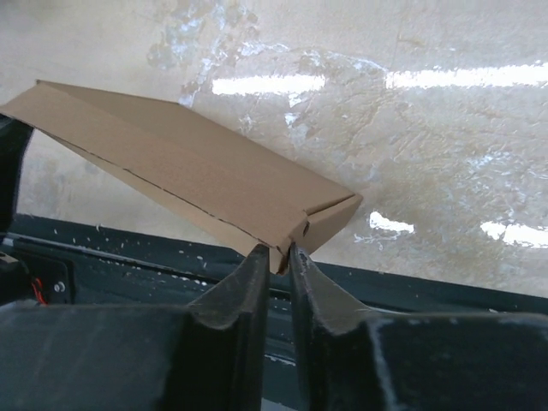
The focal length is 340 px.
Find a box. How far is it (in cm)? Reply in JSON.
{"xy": [238, 190], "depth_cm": 16.9}
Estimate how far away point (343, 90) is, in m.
0.262
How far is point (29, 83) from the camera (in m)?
0.414
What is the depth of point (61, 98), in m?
0.204
